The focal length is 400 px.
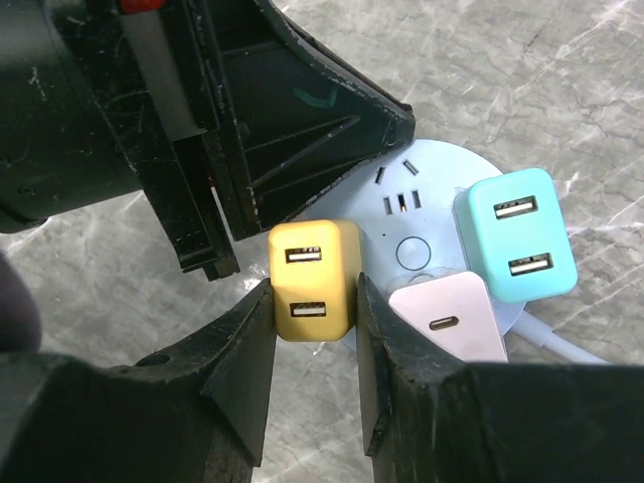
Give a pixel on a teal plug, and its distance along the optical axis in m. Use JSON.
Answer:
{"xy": [513, 233], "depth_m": 0.131}

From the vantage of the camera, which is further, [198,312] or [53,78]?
[198,312]

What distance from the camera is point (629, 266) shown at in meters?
0.17

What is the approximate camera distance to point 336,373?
7.68 inches

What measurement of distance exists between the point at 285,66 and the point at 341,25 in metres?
0.10

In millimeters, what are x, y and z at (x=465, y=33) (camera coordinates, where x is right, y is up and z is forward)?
(63, 95, 182)

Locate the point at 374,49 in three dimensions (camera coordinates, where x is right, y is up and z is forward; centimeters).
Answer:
(2.2, 9.1, 19.0)

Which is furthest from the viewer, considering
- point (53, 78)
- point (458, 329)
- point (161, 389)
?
point (458, 329)

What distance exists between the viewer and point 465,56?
0.596 feet

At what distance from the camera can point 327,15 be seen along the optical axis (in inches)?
7.65

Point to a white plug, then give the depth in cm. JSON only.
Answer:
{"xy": [451, 315], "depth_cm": 12.6}

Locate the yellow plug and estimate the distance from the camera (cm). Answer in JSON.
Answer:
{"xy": [313, 272], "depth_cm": 12.6}

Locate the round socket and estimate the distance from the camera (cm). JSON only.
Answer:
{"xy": [443, 165], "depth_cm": 16.5}

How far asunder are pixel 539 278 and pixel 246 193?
0.324ft

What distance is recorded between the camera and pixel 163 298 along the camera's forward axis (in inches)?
8.41

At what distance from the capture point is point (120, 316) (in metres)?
0.22

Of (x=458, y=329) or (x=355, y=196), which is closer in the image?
(x=458, y=329)

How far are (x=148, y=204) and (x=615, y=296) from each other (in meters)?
0.23

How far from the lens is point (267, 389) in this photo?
0.10 m

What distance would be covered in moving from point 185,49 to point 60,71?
0.02 m

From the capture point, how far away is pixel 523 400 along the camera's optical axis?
0.03m
